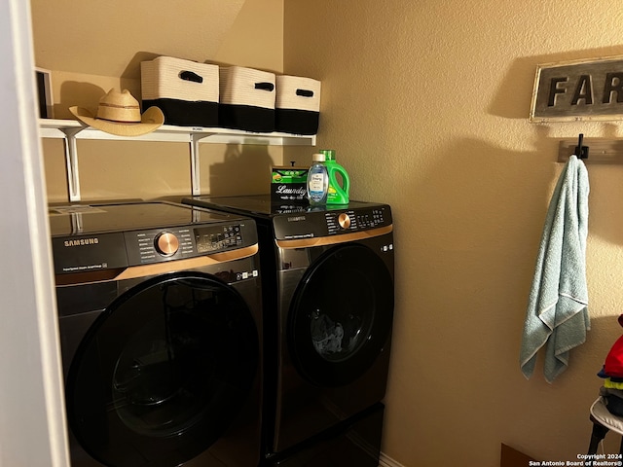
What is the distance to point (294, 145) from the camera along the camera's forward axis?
91.0 inches

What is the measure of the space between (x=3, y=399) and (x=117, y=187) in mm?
1403

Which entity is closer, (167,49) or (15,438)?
(15,438)

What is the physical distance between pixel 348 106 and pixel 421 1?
1.66 feet

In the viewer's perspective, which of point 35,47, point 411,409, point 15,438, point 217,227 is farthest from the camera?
point 411,409

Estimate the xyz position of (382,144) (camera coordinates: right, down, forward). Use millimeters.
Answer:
(295, -373, 1900)

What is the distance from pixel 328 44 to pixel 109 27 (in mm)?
924

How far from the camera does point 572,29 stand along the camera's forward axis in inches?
53.1

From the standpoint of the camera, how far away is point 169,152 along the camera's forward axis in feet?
6.48

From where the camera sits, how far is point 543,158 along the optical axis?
1.45 meters

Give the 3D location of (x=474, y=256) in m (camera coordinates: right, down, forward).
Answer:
(0.60, 0.08, 1.66)

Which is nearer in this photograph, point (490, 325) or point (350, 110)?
point (490, 325)

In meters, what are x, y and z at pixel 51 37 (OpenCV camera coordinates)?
(-0.90, -0.67, 1.56)

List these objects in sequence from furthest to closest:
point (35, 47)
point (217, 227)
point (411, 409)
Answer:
point (411, 409) > point (35, 47) > point (217, 227)

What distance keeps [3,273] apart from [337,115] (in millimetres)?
1719

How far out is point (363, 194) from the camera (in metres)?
2.01

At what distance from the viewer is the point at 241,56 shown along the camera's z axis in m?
2.15

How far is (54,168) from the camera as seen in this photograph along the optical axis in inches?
66.2

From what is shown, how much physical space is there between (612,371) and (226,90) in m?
1.61

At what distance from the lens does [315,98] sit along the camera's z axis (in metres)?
2.11

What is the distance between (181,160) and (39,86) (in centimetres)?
60

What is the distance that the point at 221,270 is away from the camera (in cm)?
133

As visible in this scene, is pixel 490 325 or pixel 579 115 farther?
pixel 490 325
